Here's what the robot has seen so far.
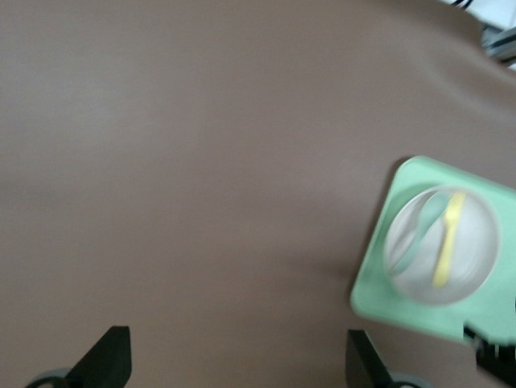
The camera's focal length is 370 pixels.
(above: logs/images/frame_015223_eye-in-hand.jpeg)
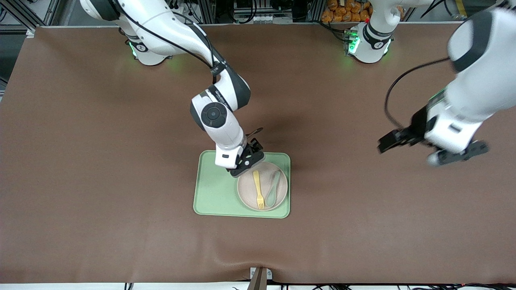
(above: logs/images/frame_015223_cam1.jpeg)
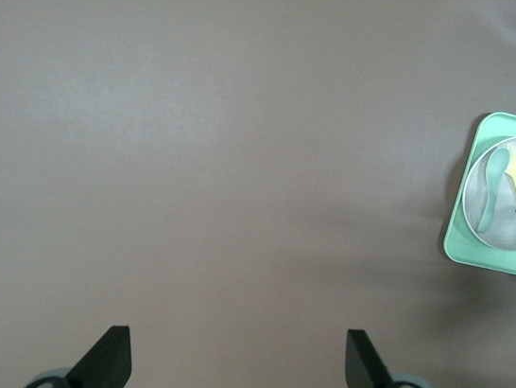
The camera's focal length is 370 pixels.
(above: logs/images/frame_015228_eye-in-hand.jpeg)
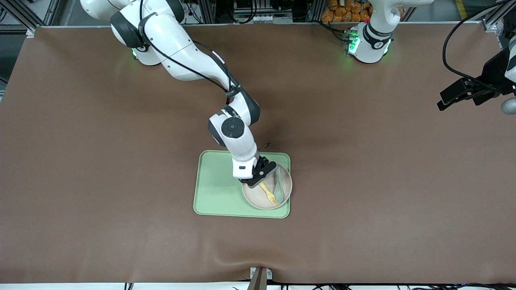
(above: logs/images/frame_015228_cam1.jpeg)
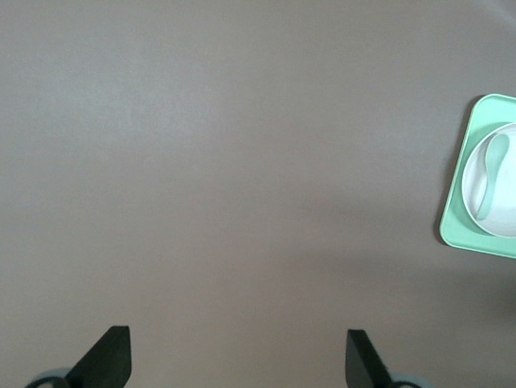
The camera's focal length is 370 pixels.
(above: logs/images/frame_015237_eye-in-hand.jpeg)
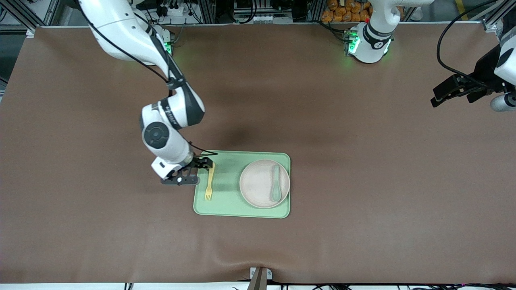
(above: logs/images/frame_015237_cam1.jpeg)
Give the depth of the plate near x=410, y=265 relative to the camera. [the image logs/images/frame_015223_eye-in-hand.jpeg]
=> 23in.
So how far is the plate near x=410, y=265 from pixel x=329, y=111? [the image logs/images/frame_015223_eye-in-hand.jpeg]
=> 11in.
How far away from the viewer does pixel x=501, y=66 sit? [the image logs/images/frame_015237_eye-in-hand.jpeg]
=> 24in.
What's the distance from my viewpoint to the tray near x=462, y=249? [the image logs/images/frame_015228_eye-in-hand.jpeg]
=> 25in.
